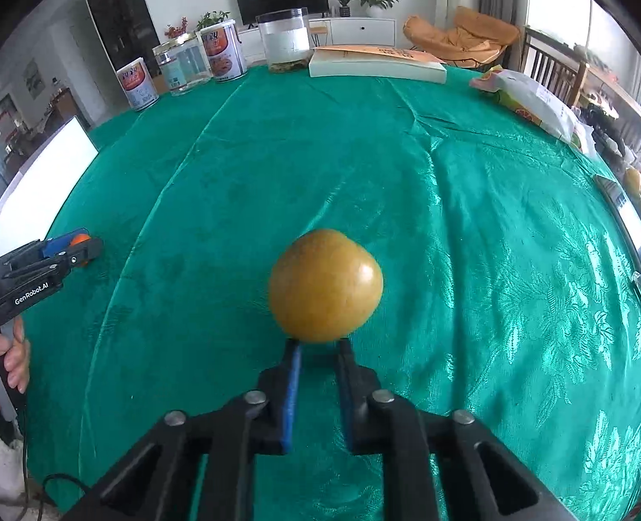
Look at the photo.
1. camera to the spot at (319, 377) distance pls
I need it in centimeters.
It's roughly 11.8 centimeters from the lens.
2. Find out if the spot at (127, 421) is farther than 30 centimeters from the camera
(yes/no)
no
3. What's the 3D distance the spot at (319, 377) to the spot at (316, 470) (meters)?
I get 0.048 meters.
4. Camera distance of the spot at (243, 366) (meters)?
Approximately 0.123 meters.
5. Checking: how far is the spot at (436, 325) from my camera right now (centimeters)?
I'd say 12.5 centimeters.
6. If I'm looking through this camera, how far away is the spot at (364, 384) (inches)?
About 3.2 inches.
